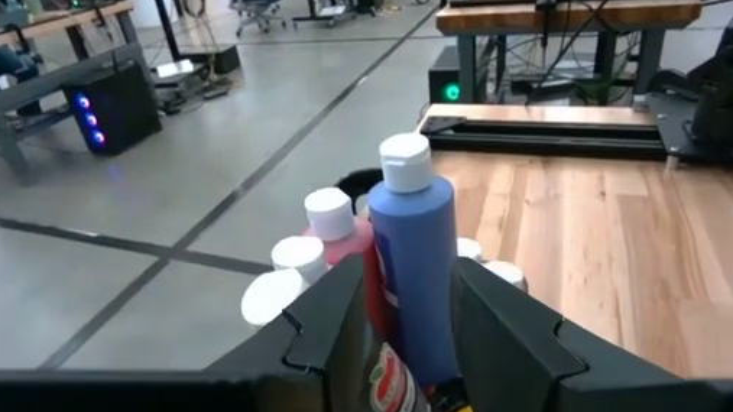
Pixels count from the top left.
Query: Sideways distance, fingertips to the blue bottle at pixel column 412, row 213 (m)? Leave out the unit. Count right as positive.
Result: +0.014
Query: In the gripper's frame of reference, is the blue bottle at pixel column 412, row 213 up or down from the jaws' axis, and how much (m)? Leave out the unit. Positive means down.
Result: +0.035
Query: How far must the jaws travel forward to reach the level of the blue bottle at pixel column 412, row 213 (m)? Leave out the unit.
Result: 0.138
